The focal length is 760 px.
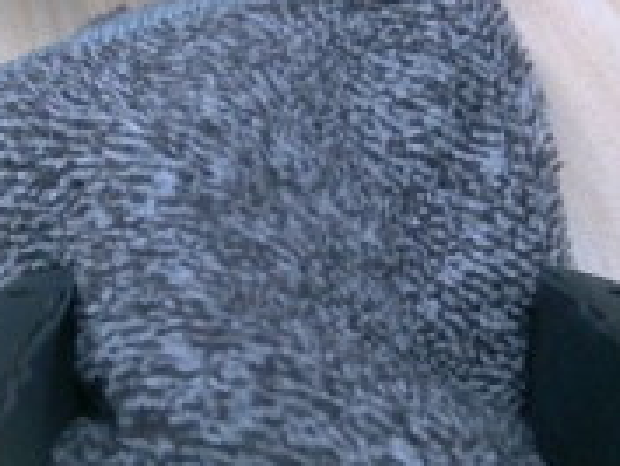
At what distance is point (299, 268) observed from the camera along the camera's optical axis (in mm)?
82

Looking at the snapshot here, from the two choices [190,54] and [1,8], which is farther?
[1,8]

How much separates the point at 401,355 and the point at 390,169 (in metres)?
0.02

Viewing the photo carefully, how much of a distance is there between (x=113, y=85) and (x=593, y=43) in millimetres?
99

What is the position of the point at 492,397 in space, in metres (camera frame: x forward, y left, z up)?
(0.087, -0.020, -0.019)

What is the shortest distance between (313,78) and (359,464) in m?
0.05

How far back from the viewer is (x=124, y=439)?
70mm

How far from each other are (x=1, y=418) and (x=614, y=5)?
0.456 feet

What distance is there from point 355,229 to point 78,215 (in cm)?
3.2

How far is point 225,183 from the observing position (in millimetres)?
86

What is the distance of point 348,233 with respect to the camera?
0.09m

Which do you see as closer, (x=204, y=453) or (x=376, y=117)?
(x=204, y=453)

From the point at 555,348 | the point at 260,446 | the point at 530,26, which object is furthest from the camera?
the point at 530,26

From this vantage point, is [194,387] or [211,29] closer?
[194,387]

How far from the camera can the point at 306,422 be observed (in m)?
0.07

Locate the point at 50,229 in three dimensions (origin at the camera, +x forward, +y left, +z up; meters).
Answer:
(0.086, 0.030, 0.000)

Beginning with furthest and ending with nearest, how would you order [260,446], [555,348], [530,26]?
[530,26], [555,348], [260,446]

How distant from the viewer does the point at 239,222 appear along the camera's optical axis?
0.274 ft

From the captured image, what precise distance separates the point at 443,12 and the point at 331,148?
2.3cm

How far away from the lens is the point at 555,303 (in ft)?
0.28

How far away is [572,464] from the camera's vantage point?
81mm

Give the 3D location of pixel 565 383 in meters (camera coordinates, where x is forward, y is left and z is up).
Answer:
(0.084, -0.027, -0.016)

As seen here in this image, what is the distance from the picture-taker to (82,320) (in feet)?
0.27
